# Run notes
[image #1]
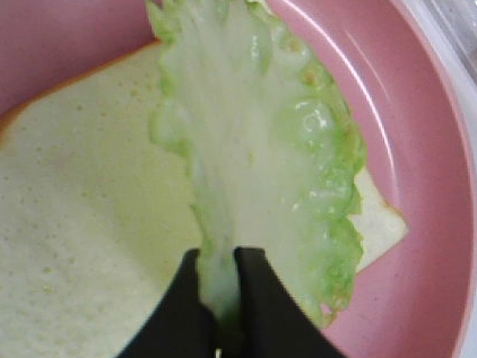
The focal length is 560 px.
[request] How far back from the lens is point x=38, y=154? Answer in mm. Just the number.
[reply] 149
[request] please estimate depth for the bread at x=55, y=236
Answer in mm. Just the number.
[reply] 151
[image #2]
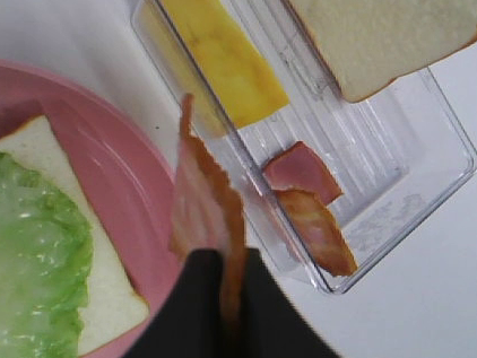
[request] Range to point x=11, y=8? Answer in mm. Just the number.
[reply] 281
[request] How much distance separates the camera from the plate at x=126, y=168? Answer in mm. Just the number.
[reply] 282
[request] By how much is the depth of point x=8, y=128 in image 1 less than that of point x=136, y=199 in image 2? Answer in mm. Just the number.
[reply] 136
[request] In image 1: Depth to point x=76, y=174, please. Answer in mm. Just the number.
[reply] 153
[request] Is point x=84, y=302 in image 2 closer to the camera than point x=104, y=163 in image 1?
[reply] No.
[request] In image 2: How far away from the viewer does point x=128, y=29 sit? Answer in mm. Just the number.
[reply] 306
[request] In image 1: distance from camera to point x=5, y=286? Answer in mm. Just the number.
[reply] 148
